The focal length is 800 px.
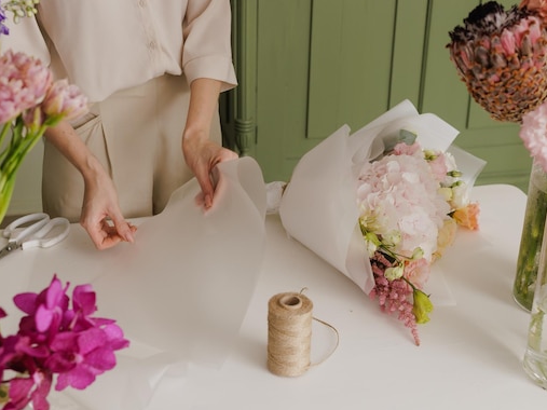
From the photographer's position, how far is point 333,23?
2.66 m

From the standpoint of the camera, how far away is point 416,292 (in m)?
1.23

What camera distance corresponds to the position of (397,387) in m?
1.10

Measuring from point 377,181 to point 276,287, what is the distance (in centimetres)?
24

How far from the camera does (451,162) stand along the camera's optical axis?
1458mm

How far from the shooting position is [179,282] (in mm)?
1291

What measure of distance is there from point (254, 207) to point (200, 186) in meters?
0.20

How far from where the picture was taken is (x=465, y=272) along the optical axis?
1385 mm

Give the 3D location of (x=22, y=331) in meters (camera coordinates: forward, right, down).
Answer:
(0.72, -0.23, 0.11)

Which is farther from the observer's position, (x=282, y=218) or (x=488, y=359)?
(x=282, y=218)

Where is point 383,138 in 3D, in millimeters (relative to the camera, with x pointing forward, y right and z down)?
(1459, 201, -121)

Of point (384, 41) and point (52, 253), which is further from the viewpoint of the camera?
point (384, 41)

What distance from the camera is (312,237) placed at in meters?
1.36

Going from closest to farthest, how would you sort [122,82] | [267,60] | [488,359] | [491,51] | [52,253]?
[491,51] < [488,359] < [52,253] < [122,82] < [267,60]

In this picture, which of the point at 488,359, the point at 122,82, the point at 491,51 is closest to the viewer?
the point at 491,51

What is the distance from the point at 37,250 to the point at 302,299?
0.53m

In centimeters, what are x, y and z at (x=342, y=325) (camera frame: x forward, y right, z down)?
(123, 11, 19)

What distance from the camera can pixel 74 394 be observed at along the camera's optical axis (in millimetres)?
1063

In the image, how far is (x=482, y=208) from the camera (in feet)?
5.19

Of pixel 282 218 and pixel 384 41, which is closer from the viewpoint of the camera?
pixel 282 218

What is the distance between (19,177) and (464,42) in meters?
2.45

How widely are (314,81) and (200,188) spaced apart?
4.41ft

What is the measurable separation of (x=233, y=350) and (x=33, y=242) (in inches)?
17.4
